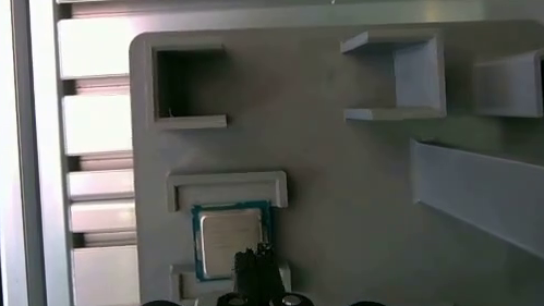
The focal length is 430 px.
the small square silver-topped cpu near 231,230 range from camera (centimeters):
20.3
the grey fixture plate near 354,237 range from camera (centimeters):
21.9
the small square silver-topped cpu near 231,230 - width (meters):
0.030
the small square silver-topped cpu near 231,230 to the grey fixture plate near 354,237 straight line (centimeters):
6.5
